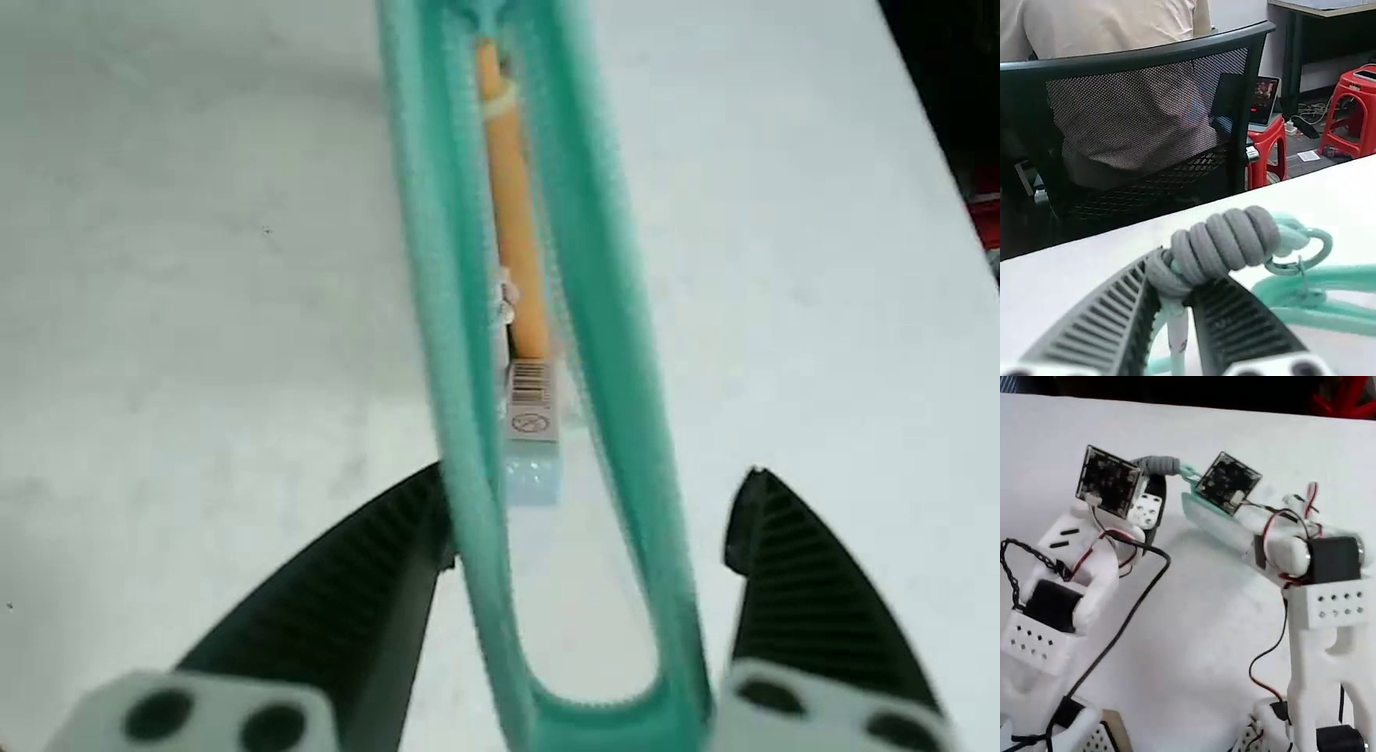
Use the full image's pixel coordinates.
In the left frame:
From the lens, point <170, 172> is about 24 centimeters away.
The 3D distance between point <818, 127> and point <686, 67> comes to 8 centimeters.
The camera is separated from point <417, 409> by 28 centimeters.
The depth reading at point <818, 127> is 34 centimeters.
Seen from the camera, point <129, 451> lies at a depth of 25 centimeters.
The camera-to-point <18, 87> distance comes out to 22 centimeters.
